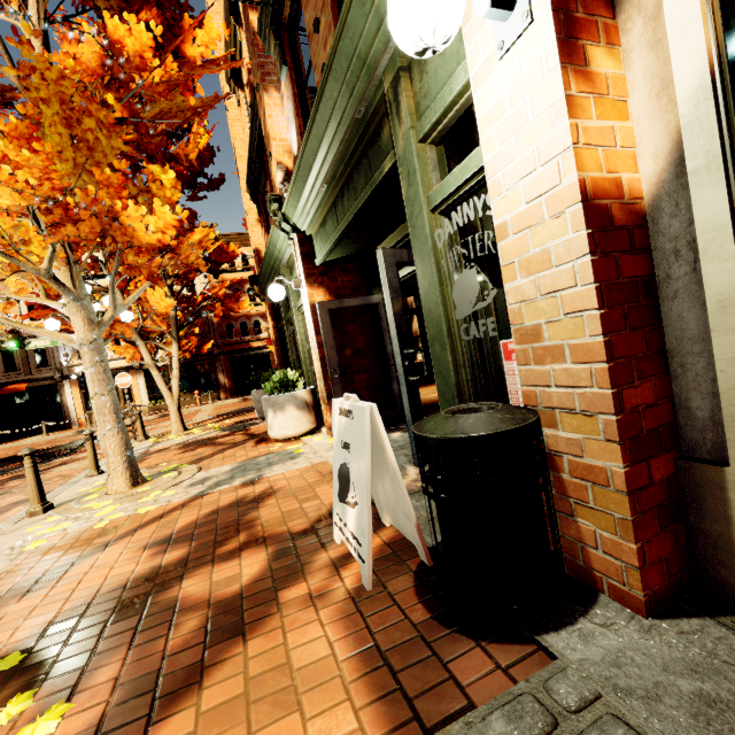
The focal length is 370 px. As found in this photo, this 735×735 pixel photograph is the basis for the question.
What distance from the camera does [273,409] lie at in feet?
21.7

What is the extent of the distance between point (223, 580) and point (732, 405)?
2891 millimetres

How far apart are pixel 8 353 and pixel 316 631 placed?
30426 mm

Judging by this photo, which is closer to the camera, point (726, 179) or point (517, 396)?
point (726, 179)

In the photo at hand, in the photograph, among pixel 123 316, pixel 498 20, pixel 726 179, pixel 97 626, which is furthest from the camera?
pixel 123 316

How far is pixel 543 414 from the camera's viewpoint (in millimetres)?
1852

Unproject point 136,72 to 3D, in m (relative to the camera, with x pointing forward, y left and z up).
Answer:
(4.67, 2.94, 3.74)

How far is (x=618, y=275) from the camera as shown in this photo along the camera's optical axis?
5.04ft

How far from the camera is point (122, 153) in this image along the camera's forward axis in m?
6.19

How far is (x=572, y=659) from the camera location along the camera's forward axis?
55.7 inches

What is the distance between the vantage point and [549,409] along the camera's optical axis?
1.81 meters

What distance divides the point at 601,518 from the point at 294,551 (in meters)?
2.01

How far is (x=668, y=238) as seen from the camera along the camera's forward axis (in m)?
1.54

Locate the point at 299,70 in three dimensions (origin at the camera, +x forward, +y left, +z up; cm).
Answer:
(528, 98, 426)

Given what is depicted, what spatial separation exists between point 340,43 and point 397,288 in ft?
6.62

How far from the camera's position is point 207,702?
1.54 metres

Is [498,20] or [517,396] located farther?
[517,396]

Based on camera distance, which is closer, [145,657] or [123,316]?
[145,657]

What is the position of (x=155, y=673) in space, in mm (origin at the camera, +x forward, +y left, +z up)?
(1762, 1016, -1467)

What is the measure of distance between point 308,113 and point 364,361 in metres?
3.82

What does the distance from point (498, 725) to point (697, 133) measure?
219 centimetres

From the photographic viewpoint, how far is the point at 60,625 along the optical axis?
2303mm

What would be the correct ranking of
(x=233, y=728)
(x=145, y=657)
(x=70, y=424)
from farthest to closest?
(x=70, y=424) > (x=145, y=657) > (x=233, y=728)
